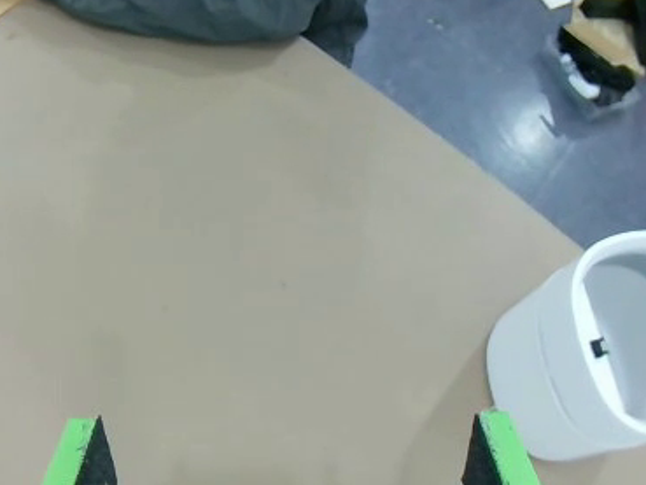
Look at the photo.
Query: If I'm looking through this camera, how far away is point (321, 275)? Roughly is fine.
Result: roughly 49 cm
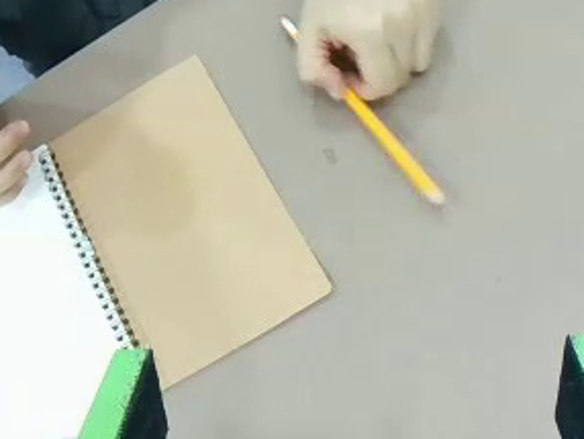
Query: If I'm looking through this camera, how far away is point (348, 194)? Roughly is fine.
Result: roughly 49 cm
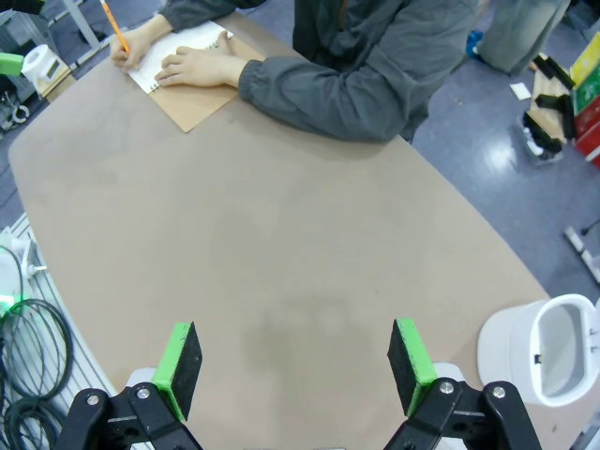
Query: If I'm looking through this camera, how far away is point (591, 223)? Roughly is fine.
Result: roughly 139 cm
